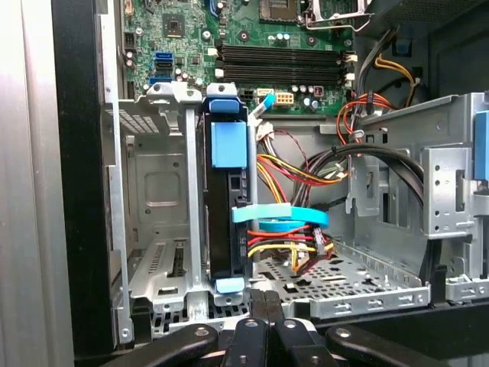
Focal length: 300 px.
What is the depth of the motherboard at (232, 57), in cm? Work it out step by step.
Physical size ≈ 23.0 cm
Edges: (124, 57), (348, 57)
Size in the image = 348 - 124 = 224 px
Depth = focal length * physical size / size in the image = 300 * 23.0 / 224 = 30.8 cm
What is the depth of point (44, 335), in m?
0.312
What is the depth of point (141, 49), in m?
0.298
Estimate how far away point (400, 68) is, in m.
0.297
